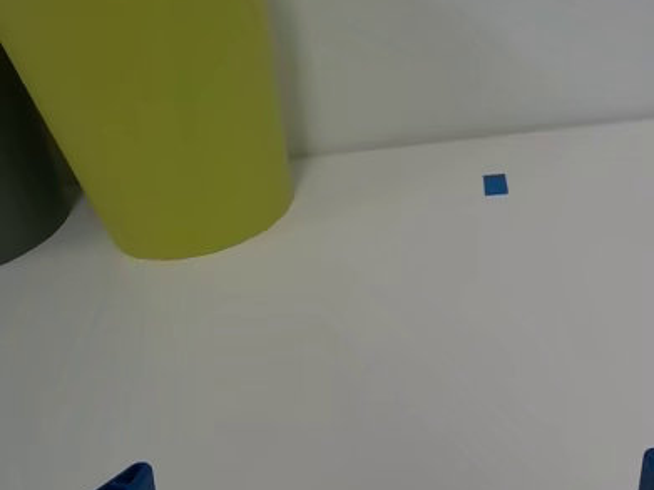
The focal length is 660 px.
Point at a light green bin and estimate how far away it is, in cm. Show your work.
Pixel: (158, 86)
Edge pixels: (39, 110), (275, 69)
Span in pixels = √((275 − 39)² + (110 − 69)²) = 240 px
Real span ≈ 16.8 cm
Depth = focal length × real span ÷ span in pixels = 660 × 16.8 ÷ 240 = 46.2 cm
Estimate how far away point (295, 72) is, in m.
0.603
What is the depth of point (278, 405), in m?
0.359
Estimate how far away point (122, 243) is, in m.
0.517
